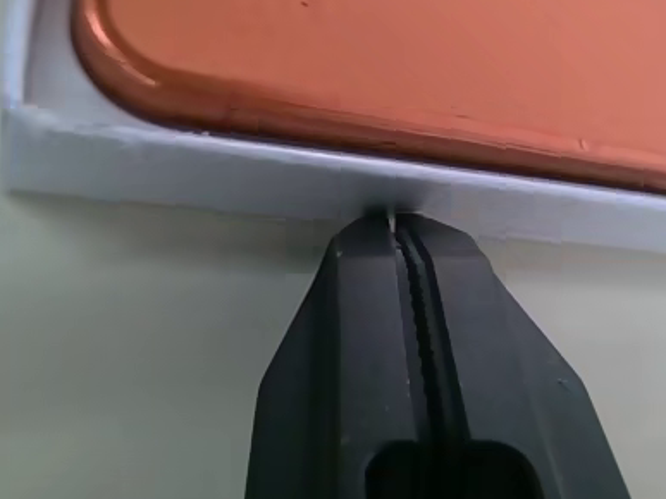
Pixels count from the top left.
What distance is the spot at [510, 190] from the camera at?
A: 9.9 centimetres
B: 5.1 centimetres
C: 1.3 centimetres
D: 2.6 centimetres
A
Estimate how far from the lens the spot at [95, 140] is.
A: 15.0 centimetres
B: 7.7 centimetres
B
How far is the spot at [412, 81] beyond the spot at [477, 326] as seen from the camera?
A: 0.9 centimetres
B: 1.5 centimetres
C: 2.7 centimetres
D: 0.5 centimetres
C
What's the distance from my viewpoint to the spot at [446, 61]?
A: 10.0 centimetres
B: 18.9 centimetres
A
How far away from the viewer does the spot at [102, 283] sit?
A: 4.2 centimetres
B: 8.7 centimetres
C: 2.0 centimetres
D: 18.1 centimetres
B
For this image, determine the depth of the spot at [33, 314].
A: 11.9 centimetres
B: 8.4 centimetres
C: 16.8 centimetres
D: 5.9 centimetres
B
